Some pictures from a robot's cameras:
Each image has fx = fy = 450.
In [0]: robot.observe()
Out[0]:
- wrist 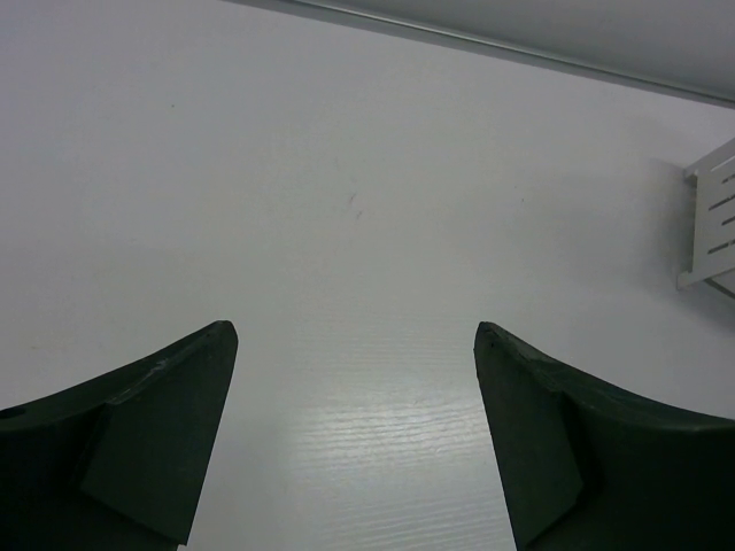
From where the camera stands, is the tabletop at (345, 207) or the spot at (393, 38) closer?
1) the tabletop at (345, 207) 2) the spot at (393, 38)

1

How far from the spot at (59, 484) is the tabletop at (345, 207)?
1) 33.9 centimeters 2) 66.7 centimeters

1

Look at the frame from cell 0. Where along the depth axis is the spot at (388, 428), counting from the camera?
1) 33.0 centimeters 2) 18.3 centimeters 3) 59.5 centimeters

1

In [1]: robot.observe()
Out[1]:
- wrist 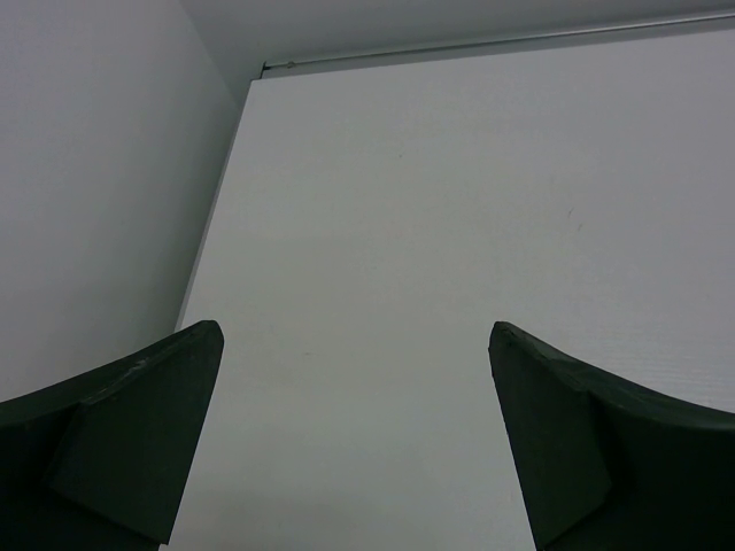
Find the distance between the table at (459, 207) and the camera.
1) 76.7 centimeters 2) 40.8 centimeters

2

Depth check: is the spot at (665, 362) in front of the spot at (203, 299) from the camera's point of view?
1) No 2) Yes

2

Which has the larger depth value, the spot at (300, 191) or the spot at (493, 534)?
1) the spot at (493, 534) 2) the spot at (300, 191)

2

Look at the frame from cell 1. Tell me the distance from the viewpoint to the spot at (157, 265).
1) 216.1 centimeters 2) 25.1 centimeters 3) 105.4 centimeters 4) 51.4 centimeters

4

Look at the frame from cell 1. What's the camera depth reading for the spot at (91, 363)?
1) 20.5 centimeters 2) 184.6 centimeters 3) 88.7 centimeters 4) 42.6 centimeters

4

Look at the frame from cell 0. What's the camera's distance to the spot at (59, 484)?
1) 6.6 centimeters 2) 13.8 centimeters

1

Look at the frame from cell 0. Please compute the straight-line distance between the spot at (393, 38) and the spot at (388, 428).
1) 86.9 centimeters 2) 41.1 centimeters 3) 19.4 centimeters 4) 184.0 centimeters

2

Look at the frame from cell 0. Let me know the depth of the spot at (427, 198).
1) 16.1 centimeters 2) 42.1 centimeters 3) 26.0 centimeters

2

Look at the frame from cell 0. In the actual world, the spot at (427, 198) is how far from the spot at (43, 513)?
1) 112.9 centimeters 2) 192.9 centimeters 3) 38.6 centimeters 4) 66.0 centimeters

3

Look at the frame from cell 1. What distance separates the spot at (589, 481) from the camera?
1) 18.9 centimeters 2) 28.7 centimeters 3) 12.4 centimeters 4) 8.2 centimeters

4

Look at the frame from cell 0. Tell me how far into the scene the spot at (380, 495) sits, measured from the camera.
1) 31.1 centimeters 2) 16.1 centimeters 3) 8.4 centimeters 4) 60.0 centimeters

1

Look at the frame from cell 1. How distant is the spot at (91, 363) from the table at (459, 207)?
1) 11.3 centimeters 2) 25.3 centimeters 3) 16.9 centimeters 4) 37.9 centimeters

4

